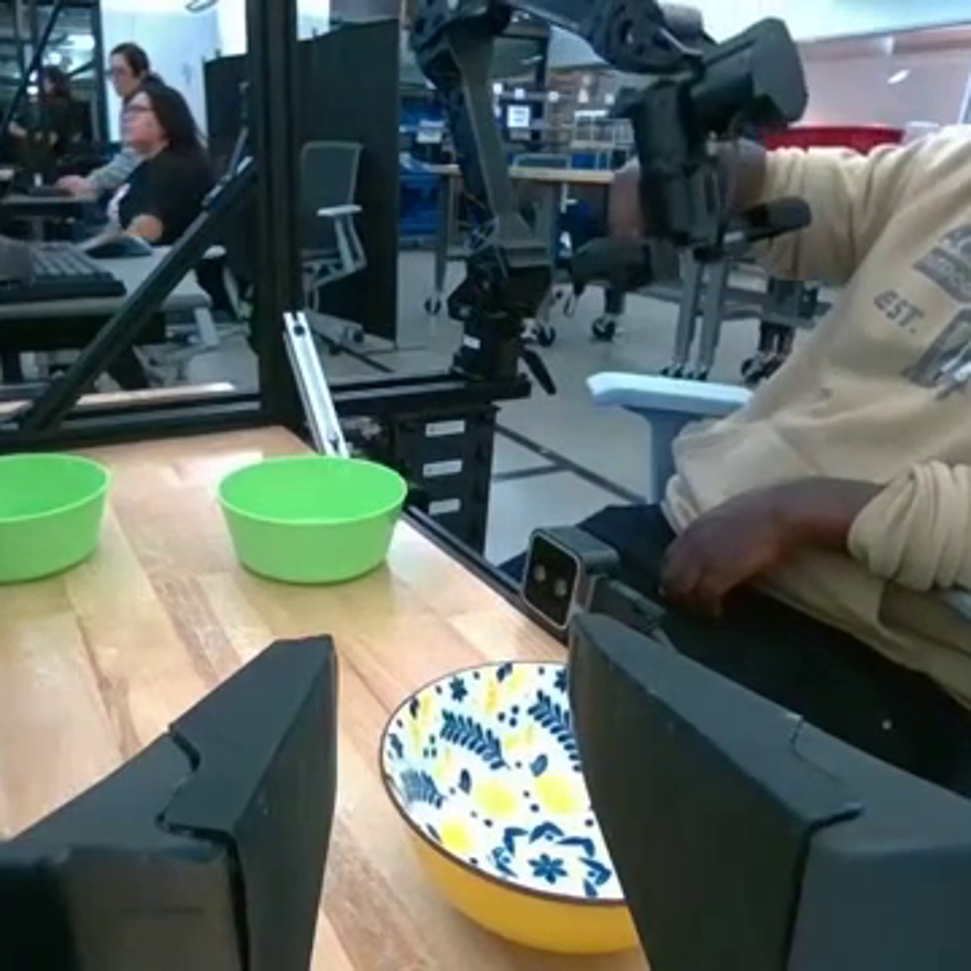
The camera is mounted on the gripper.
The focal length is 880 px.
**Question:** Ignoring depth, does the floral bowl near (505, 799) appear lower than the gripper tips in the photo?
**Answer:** yes

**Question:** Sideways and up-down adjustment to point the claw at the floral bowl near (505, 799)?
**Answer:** right 44 millimetres; down 169 millimetres

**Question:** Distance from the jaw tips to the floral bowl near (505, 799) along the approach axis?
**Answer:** 179 millimetres

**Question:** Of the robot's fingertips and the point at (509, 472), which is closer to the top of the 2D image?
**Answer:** the point at (509, 472)

